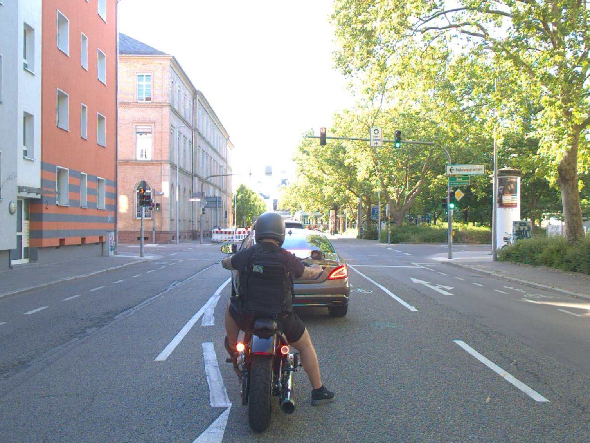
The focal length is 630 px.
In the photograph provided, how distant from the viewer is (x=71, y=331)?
948 cm

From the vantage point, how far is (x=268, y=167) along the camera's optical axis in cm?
5203

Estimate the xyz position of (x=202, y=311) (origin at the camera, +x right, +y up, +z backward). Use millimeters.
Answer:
(-1651, -1538, -11324)

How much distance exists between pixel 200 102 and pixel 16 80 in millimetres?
43805

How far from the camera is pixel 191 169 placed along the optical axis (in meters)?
59.9

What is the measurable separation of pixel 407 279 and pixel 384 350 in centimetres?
1088

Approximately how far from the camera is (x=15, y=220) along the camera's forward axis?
19.6 metres

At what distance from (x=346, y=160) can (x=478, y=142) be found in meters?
13.9

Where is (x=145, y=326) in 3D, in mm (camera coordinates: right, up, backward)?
(-2315, -1557, -9807)

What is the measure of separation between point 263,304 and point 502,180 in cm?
2952

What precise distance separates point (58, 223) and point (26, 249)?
206 cm

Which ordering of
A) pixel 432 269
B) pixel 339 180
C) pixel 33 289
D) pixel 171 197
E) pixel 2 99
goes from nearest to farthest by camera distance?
1. pixel 33 289
2. pixel 2 99
3. pixel 432 269
4. pixel 171 197
5. pixel 339 180

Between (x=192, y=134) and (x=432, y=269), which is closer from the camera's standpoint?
(x=432, y=269)

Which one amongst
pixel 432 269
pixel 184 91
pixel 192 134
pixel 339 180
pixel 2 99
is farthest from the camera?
pixel 339 180

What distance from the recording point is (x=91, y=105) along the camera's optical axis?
27235 mm

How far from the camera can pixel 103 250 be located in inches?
1166

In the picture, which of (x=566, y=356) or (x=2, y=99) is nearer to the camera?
(x=566, y=356)

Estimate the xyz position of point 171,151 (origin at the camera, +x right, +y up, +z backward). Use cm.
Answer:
(-984, 532, -5037)

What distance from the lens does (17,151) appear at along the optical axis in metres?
19.7

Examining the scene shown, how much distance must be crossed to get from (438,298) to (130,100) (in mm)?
39310

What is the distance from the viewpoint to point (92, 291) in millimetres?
15061

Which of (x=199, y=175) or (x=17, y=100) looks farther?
(x=199, y=175)

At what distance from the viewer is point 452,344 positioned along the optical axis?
27.1ft
